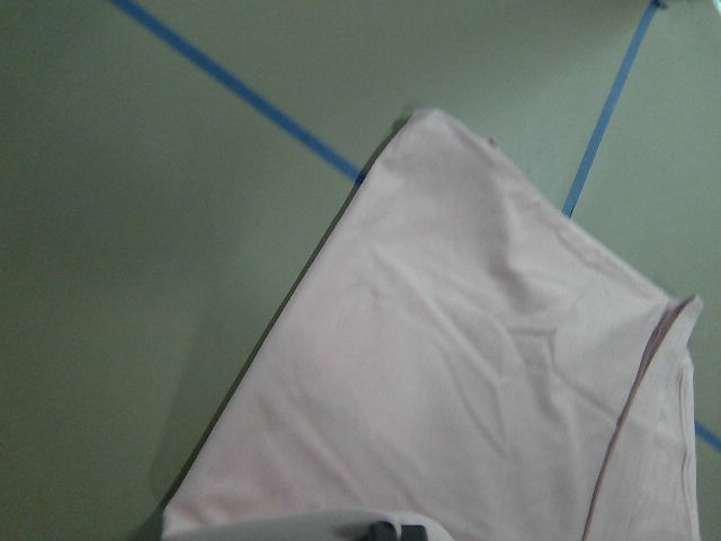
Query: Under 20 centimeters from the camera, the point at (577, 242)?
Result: no
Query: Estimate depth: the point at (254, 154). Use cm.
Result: around 33.9 centimeters
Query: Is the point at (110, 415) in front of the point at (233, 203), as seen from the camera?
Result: yes
